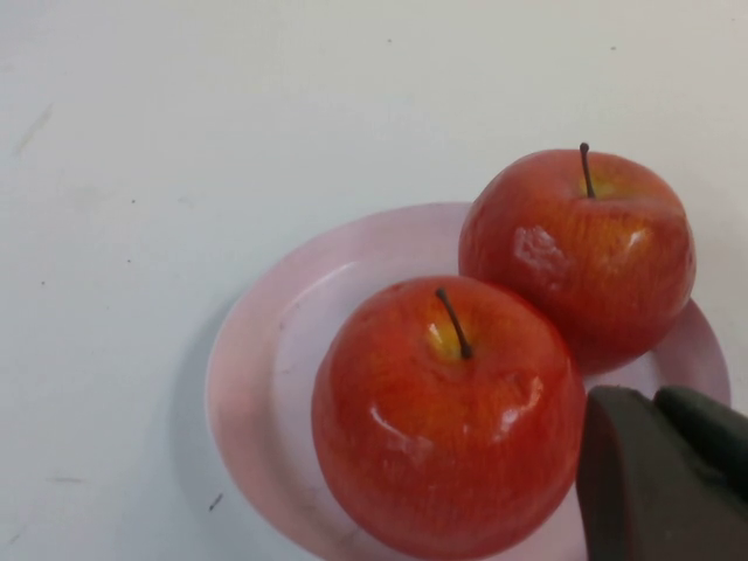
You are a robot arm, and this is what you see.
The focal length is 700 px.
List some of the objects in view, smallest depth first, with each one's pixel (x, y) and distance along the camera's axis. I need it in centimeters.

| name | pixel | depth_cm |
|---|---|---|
| red apple | [448, 410] | 17.9 |
| red apple | [601, 244] | 22.0 |
| pink plate | [268, 352] | 29.8 |

